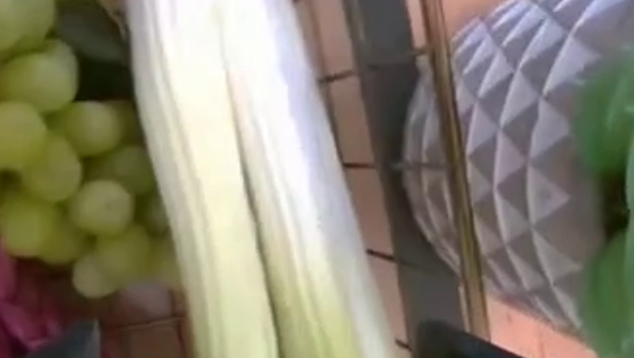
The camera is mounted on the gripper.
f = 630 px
real distance pixel x=472, y=345 to pixel x=578, y=204 - 8 centimetres
pixel x=163, y=4 distance from viewpoint - 18 centimetres
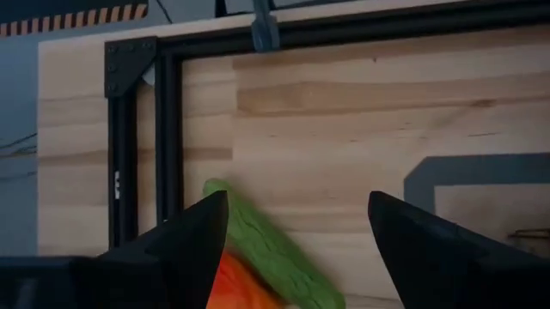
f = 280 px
real distance pixel x=78, y=224 to pixel x=346, y=255 - 30 centimetres
pixel x=206, y=70 distance from viewpoint - 29 centimetres
